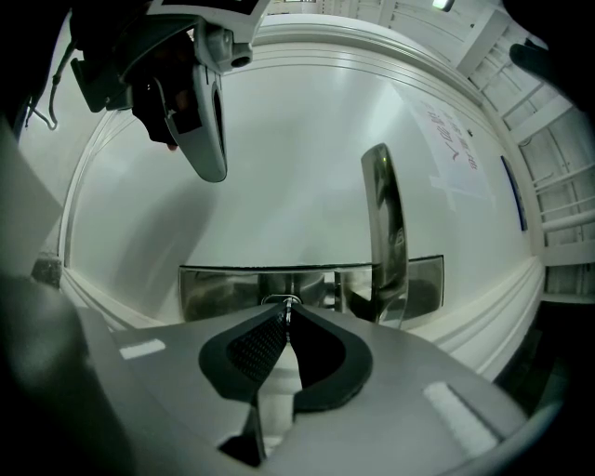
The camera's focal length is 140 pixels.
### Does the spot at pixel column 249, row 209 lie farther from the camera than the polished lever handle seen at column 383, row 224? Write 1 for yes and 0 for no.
1

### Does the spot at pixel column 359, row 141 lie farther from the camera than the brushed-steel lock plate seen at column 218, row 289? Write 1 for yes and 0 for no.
1

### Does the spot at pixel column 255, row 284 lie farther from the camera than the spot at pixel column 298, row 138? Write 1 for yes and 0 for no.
0

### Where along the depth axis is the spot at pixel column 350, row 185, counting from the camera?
0.151 meters, roughly.

